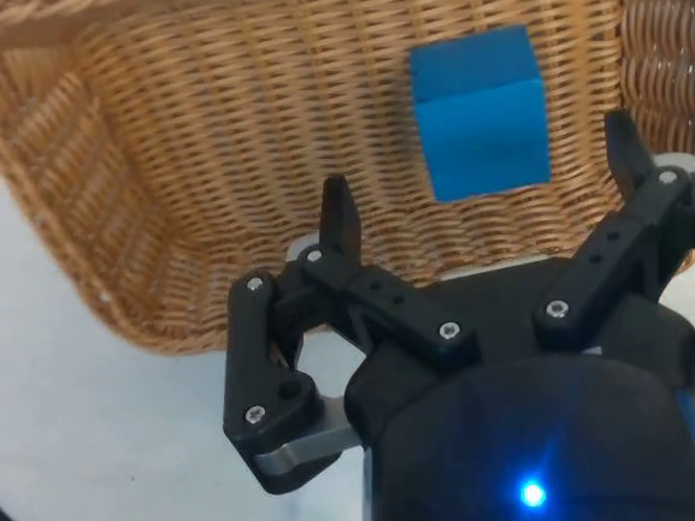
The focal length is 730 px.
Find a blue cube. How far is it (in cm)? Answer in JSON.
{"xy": [478, 111], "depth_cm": 28.6}
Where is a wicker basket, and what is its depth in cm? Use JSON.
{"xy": [168, 141], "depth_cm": 35.4}
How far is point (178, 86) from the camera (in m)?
0.335
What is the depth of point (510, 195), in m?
0.380
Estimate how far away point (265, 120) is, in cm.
34.8
